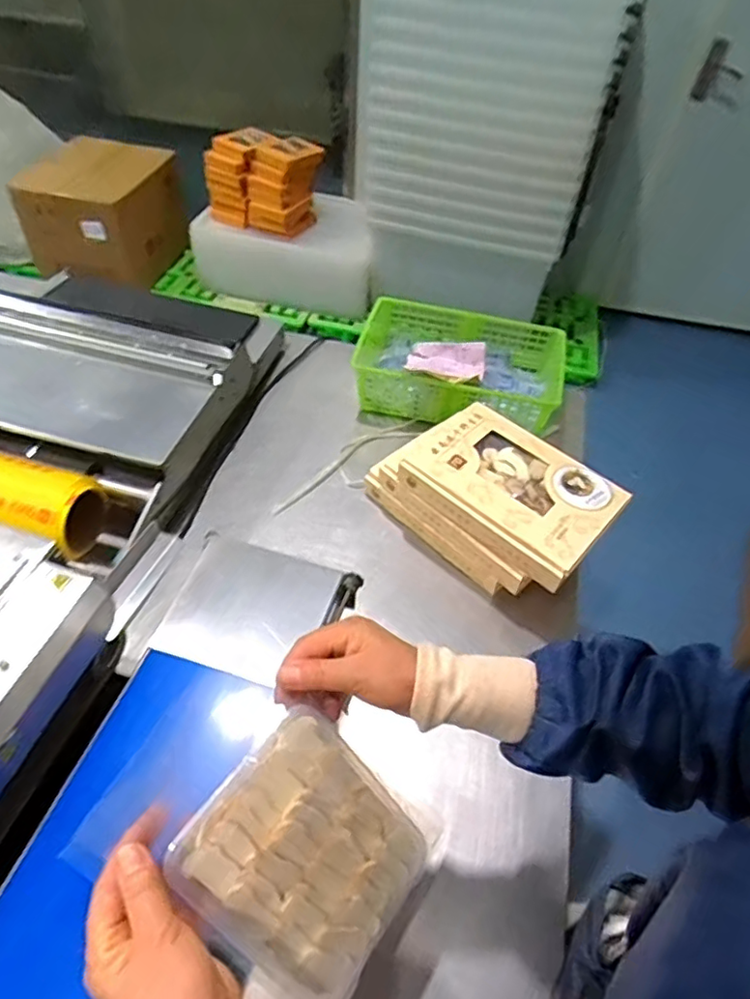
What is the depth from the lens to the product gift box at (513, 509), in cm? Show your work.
Edge pixels: (415, 438), (576, 567)
Real size across the view ≈ 27.6 cm
Apparent size = √((576 - 415)² + (567 - 438)²) = 206 px
Focal length ≈ 600 px
Depth = focal length · real size / apparent size = 600 · 27.6 / 206 = 80.4 cm
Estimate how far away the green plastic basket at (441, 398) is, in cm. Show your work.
Edge pixels: (353, 353), (564, 391)
Real size across the view ≈ 37.9 cm
Apparent size = √((564 - 353)² + (391 - 353)²) = 214 px
Depth = focal length · real size / apparent size = 600 · 37.9 / 214 = 106.3 cm
